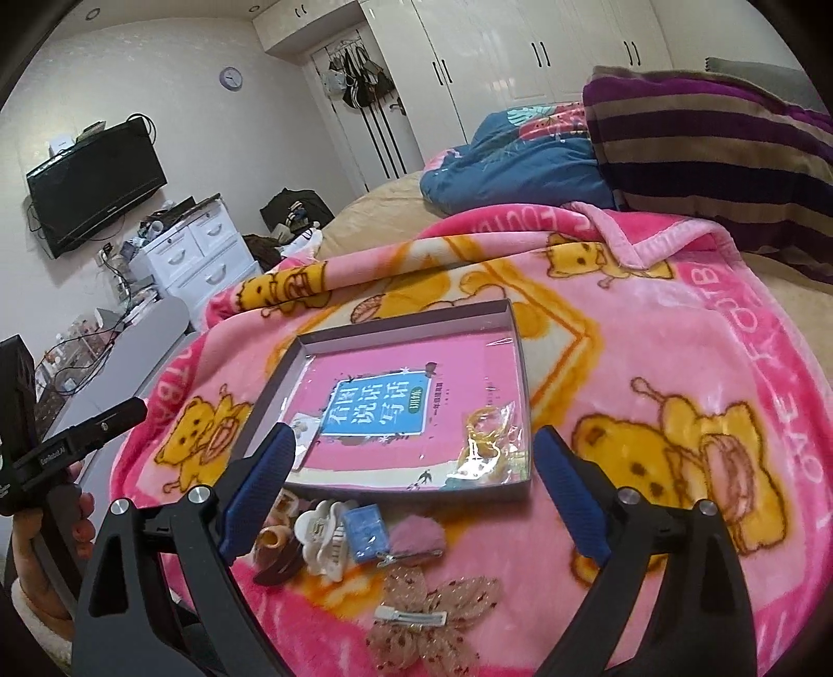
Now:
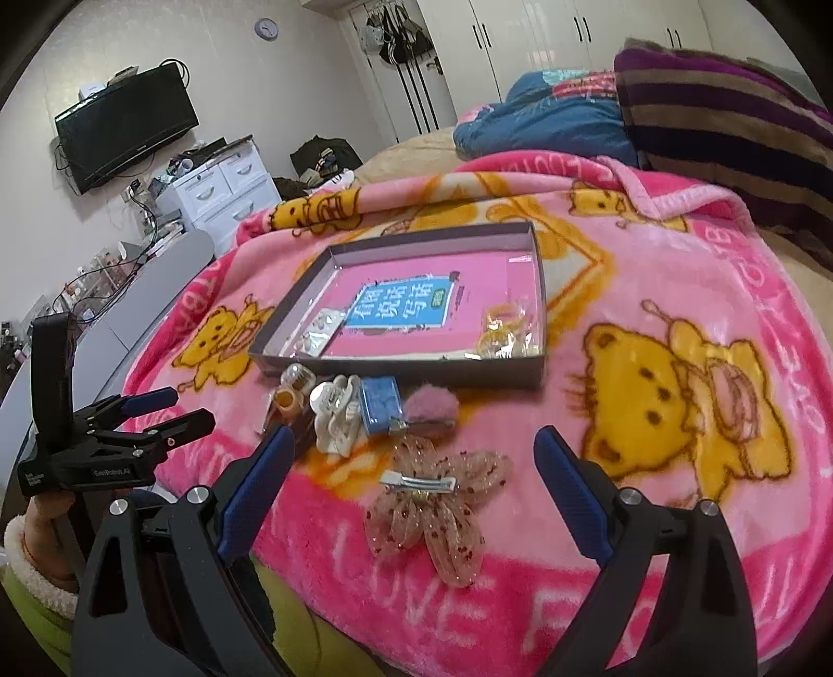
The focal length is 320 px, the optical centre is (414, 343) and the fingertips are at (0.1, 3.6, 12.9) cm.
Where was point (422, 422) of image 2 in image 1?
[409, 555]
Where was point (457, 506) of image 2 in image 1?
[450, 634]
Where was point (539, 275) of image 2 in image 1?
[520, 373]
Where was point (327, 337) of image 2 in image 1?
[305, 448]
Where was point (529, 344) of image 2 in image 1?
[514, 457]
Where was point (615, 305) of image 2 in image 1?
[603, 390]
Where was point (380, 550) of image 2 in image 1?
[382, 667]
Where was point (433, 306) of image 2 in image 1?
[411, 410]
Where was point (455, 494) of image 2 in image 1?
[448, 625]
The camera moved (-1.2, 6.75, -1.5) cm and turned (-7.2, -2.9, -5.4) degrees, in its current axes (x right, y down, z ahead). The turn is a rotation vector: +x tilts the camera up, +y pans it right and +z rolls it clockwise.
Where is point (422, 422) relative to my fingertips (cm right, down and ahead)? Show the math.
Same point in image 1: (409, 555)
Lens distortion: too large to triangulate
Estimated depth ~ 21.9 cm
Right of the camera = (x - centre x) * depth / focal length = (422 - 414) * 21.9 / 320 = 0.5 cm
Down from the camera = (y - centre y) * depth / focal length = (422 - 343) * 21.9 / 320 = 5.4 cm
From the fingertips = (right, down, depth) - fingertips = (0.5, 5.4, 21.9) - (0.1, 3.6, 12.9) = (0.4, 1.8, 9.0) cm
Is that point where the fingertips would close? no
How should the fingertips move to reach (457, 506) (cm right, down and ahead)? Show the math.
Same point in image 1: (450, 634)
Lens distortion: too large to triangulate
Estimated depth ~ 16.9 cm
Right of the camera ~ 2.5 cm
Down from the camera ~ 9.5 cm
From the fingertips = (right, down, depth) - fingertips = (2.5, 9.5, 16.9) - (0.1, 3.6, 12.9) = (2.4, 5.9, 4.0) cm
Is that point where the fingertips would close? no
